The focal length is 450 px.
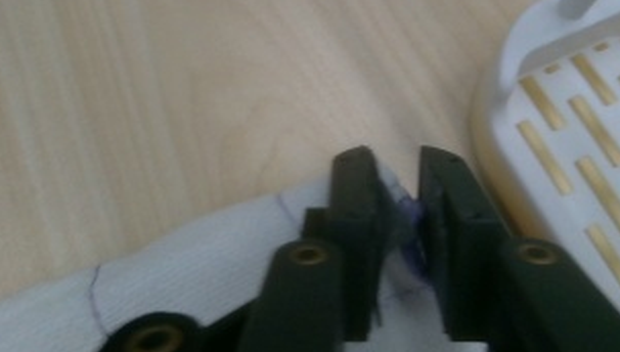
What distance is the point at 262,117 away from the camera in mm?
133

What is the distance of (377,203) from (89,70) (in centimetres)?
10.6

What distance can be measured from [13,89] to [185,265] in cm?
8.7

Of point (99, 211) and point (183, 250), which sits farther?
point (99, 211)

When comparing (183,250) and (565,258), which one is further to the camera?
(183,250)

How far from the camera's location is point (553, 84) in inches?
4.57

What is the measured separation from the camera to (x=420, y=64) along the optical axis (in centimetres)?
13.5

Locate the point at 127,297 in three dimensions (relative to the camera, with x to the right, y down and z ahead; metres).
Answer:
(-0.038, 0.025, 0.098)

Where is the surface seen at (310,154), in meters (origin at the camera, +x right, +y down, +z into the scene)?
(0.000, -0.006, 0.129)

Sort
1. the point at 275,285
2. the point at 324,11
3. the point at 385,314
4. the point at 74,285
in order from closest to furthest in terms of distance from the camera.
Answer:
the point at 275,285 → the point at 385,314 → the point at 74,285 → the point at 324,11

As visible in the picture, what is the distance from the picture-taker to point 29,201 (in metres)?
0.13

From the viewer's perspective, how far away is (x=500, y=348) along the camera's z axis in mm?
68

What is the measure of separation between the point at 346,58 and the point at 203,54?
44 millimetres

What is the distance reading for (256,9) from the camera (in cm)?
14.4

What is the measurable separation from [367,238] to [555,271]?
0.03 metres

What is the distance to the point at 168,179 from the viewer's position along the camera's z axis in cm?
12.9

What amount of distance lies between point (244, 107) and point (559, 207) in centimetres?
9.1

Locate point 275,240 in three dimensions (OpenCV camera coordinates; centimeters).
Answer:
(-0.7, 1.4, 10.0)

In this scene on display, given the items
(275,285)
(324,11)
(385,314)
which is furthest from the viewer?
(324,11)

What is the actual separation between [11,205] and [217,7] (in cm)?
8.3

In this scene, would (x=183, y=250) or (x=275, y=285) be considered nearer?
(x=275, y=285)

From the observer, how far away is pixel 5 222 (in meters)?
0.13

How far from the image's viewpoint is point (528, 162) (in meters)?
0.11
